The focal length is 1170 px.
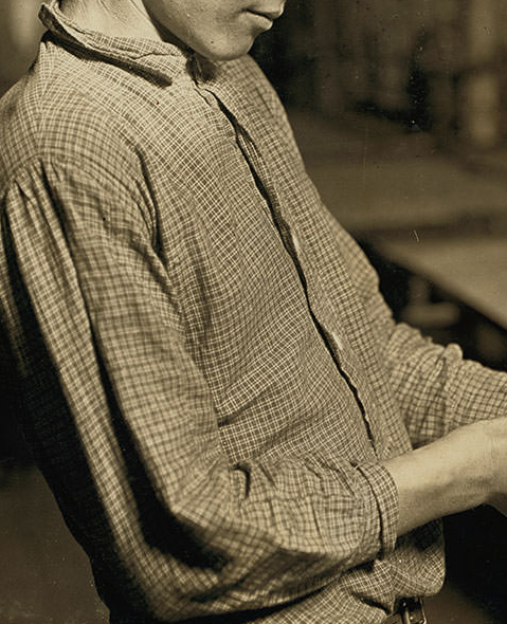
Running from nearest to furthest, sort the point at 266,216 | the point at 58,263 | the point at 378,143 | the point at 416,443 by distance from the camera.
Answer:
1. the point at 58,263
2. the point at 266,216
3. the point at 416,443
4. the point at 378,143

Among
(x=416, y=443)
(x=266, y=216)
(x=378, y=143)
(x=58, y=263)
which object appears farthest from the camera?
(x=378, y=143)

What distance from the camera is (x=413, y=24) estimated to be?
6.16ft

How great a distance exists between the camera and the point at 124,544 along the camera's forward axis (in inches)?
35.9

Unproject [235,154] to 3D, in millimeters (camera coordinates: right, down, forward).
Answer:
(-16, -140, 1035)

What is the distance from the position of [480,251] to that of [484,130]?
0.82 ft

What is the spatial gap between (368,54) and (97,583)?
1.06m

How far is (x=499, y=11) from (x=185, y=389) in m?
1.27

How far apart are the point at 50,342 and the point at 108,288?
2.4 inches

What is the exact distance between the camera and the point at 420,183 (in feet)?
6.58

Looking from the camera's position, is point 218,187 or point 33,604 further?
point 33,604

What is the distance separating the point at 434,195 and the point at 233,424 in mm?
1162

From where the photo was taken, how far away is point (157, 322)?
0.89 m

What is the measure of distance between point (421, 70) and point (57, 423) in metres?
1.17

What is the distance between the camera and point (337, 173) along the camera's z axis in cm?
198

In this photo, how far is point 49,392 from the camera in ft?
3.06

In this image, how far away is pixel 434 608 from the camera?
215cm

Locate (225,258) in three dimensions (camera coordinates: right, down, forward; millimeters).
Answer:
(-23, -44, 968)

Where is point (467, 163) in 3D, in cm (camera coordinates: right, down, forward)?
(38, -26, 205)

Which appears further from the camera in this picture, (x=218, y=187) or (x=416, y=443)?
(x=416, y=443)

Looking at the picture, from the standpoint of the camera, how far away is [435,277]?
2174 mm

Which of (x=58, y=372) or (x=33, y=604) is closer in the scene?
(x=58, y=372)

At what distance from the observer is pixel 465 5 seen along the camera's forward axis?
75.2 inches
